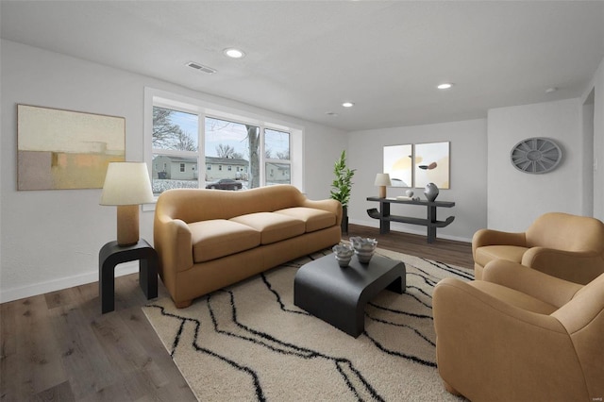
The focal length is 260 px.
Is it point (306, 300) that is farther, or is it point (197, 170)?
point (197, 170)

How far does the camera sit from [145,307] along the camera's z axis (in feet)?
6.97

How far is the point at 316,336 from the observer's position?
5.66 feet

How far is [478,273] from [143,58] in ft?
12.1

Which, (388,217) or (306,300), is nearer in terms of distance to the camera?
(306,300)

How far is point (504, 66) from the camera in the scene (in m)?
2.56

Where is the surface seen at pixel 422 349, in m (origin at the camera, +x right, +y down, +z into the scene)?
(0.74, 0.91, 1.58)

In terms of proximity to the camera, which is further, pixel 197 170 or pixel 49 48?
pixel 197 170

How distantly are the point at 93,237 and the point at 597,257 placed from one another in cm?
428

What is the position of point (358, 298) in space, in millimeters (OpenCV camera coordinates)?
(369, 642, 1697)

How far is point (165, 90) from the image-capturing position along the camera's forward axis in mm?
3139

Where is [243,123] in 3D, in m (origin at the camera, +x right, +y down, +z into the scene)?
(-1.00, -1.31, 4.36)

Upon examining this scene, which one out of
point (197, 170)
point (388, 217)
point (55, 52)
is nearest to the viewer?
point (55, 52)

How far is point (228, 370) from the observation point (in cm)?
143

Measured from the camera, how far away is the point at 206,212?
3076 mm

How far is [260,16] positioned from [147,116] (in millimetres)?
1924

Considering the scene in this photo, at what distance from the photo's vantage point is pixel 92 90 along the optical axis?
2.61 meters

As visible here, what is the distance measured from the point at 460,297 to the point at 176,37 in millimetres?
2640

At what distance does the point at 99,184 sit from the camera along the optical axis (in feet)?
8.77

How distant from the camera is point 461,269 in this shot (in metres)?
3.04

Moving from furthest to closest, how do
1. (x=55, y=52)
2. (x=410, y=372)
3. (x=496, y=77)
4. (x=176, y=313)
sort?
(x=496, y=77)
(x=55, y=52)
(x=176, y=313)
(x=410, y=372)

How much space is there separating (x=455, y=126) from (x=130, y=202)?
529 cm

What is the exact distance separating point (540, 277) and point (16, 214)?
393cm
